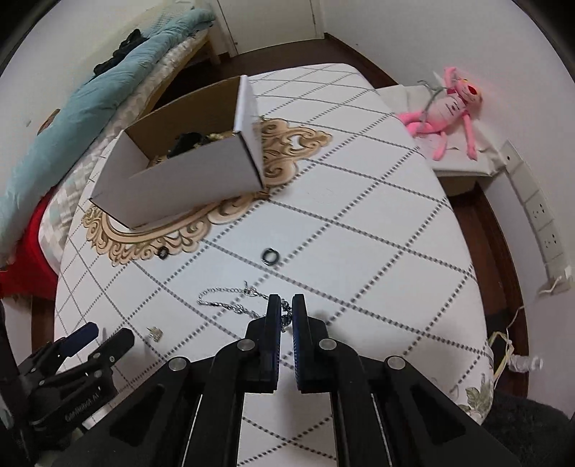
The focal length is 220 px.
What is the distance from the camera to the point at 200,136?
223 millimetres

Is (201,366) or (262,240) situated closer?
(201,366)

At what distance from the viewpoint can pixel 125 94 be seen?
43.3 cm

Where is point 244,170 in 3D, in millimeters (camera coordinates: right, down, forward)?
(-34, -60, 173)

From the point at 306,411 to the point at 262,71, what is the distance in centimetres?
172.7

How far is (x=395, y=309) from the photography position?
0.460 ft

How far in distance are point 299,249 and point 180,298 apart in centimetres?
11.1

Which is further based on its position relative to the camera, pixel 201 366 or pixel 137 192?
pixel 137 192

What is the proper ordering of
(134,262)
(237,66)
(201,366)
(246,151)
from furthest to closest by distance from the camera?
(237,66) → (134,262) → (246,151) → (201,366)

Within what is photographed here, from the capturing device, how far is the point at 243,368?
0.212 ft

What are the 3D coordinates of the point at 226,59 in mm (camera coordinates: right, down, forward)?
(-567, -1781, 1519)

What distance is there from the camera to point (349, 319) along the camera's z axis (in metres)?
0.144

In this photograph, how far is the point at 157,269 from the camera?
0.623 feet

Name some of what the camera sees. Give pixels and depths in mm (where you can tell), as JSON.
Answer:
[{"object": "open cardboard box", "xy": [187, 172], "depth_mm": 162}, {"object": "teal blanket", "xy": [72, 107]}, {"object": "pink plush toy", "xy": [449, 107], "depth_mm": 429}, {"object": "silver chain", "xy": [230, 304]}]

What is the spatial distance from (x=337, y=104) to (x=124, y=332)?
33.6cm

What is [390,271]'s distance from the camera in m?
0.152

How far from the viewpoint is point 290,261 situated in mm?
169

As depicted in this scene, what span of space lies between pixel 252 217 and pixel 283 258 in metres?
0.048
